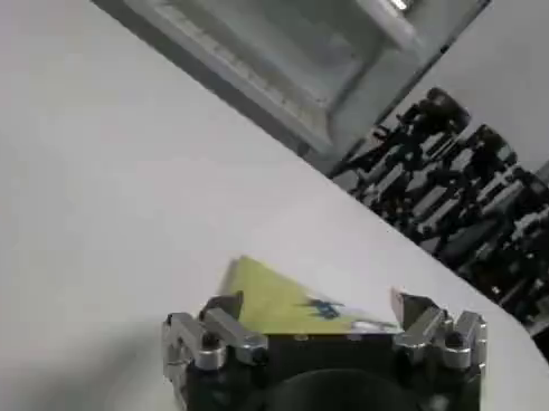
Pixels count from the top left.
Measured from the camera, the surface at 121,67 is 45 centimetres away.
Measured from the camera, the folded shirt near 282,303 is 32 centimetres away.
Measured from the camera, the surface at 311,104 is 130 centimetres away.
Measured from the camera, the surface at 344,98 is 130 centimetres away.
